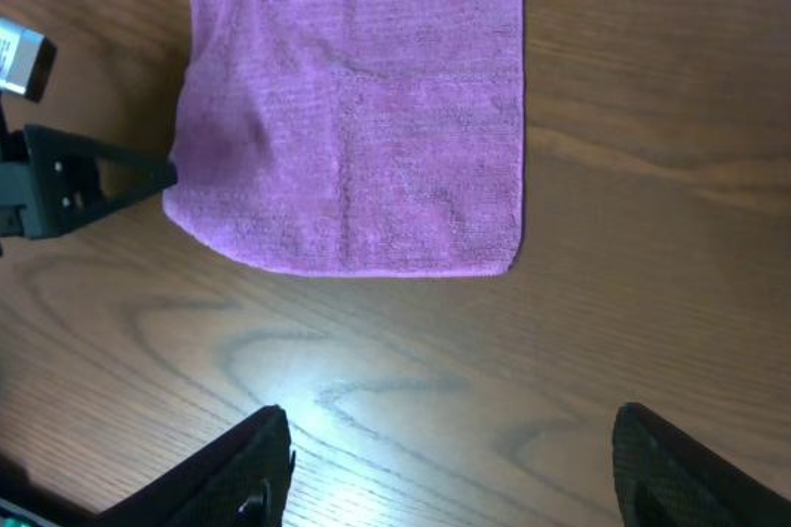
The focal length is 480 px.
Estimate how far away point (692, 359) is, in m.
0.332
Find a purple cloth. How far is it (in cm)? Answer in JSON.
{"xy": [349, 146], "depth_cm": 38.3}
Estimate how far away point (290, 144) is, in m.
0.395
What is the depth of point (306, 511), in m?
0.368
